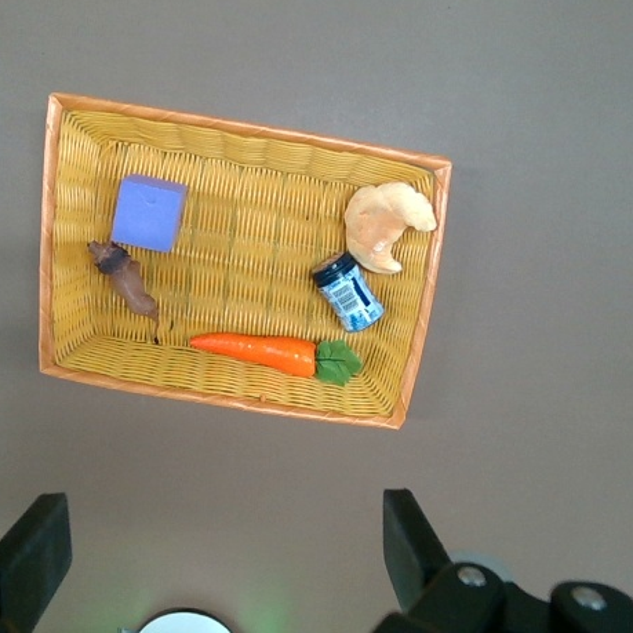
Question: Suppose the photo is turned upside down. Does the carrot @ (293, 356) end up nearer the bottom than the purple cube @ (148, 202)?
Answer: No.

Question: Which would take more copies to span the length of a table: the yellow tray @ (268, 191) or the purple cube @ (148, 202)?
Answer: The purple cube.

Question: In this photo, which edge of the purple cube @ (148, 202) faces toward the carrot: right or left?
Answer: Right.

Question: Would the gripper need to open wider for the yellow tray @ (268, 191) than for the purple cube @ (148, 202)?
Answer: Yes.

Question: Ranking the objects by how close they appear to the image's bottom edge, closest first, does the purple cube @ (148, 202) rank above the carrot?
Answer: No.

Question: Which is horizontally closer to the left edge of the image, the carrot or the purple cube @ (148, 202)?
Answer: The purple cube.

